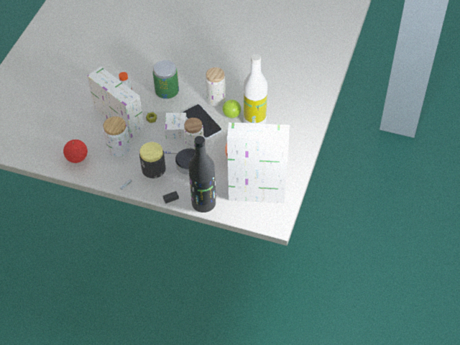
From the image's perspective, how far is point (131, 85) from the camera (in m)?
2.729

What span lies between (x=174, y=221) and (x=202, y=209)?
1106 millimetres

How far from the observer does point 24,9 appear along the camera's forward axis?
446.4cm

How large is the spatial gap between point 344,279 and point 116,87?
4.409ft

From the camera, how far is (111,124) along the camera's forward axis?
2581 mm

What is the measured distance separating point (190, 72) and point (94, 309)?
42.94 inches

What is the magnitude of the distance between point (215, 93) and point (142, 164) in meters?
0.372

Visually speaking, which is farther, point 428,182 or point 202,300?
point 428,182

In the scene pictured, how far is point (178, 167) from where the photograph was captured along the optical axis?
102.29 inches

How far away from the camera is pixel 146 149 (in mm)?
2546

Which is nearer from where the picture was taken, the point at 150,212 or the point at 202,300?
the point at 202,300

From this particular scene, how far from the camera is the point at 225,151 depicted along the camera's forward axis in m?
2.605

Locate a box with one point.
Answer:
(116, 100)

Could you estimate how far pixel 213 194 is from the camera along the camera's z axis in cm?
246.7

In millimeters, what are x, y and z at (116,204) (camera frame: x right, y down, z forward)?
(-507, 142, 3651)

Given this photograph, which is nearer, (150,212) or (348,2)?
(348,2)

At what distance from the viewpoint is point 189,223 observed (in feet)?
11.755

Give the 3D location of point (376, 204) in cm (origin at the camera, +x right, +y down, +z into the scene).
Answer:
(64.7, 14.2, 363.0)
